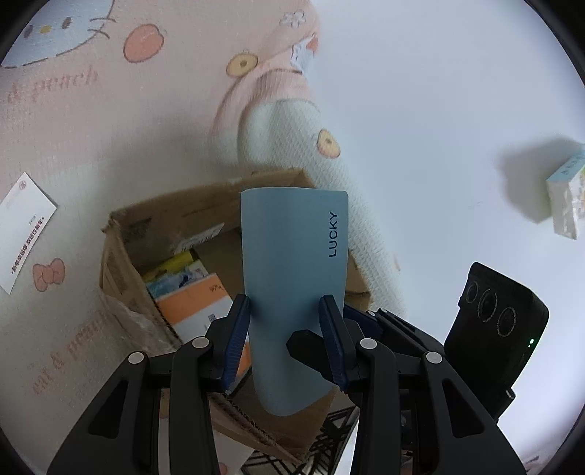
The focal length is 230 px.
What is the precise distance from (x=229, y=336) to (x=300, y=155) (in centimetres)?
35.4

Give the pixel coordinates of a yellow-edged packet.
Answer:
[172,265]

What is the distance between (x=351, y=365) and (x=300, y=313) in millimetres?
50

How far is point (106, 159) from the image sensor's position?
0.785ft

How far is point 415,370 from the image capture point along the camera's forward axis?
6.5 centimetres

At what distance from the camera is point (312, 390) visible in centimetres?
13.3

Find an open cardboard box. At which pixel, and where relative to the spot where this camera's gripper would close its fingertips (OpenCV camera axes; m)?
(121,255), offset (-0.112, -0.027, -0.013)

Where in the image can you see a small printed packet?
[567,193]

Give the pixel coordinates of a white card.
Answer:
[26,230]

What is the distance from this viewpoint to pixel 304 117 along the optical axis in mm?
345

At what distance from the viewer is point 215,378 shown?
0.064 meters

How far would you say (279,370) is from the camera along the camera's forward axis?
0.402ft

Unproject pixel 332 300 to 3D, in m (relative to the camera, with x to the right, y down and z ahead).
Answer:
(0.021, 0.029, 0.112)

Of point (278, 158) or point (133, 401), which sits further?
point (278, 158)

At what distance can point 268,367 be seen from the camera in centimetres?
12.4

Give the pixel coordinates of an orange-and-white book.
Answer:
(194,303)

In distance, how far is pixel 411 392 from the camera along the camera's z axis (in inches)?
2.53

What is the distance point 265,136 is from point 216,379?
41.0cm

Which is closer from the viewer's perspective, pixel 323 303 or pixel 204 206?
pixel 323 303

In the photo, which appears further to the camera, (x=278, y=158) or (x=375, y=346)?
(x=278, y=158)

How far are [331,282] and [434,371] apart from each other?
0.076 m

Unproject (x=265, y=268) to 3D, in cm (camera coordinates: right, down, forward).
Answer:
(-1.2, 1.2, 11.2)
